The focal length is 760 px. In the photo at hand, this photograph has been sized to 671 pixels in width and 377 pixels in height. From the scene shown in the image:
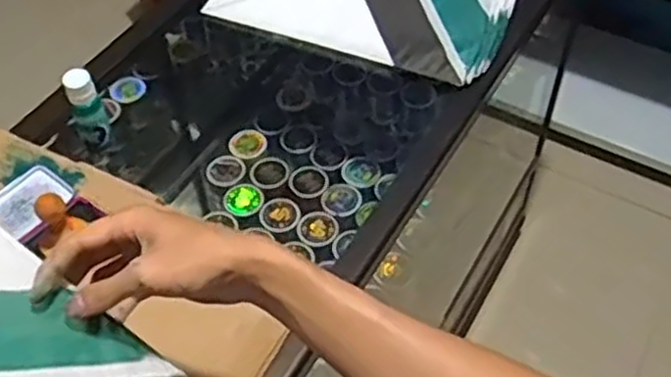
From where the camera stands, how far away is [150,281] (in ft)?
1.583

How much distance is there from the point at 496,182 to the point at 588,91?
0.709m

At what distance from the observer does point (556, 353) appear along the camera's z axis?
7.631 ft

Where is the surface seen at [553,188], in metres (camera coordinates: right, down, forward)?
(0.601, -0.001, 2.101)

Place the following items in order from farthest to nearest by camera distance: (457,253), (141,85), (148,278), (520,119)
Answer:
(520,119), (457,253), (141,85), (148,278)

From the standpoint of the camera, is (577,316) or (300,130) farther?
(577,316)

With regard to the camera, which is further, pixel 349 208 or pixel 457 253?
pixel 457 253

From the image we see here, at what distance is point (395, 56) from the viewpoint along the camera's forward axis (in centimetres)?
92.6

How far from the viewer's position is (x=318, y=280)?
1.621ft

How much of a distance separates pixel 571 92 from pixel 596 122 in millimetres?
106

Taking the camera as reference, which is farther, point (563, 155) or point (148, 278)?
point (563, 155)

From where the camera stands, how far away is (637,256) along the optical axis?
2.095m

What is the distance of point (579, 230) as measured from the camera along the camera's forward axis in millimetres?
2131

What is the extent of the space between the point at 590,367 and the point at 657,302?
0.322 m

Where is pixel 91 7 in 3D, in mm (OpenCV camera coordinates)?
(-822, -612, 2540)

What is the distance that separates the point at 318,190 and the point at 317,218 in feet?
0.173

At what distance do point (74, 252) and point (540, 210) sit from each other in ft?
5.953

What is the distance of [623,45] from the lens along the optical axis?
7.130 ft

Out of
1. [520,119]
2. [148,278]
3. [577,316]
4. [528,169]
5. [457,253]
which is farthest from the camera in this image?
[577,316]

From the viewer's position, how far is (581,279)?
7.206 feet

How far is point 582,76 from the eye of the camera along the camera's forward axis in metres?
2.097

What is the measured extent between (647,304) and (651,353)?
167 mm

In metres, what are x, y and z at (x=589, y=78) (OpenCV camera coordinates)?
(0.701, -0.304, 2.099)
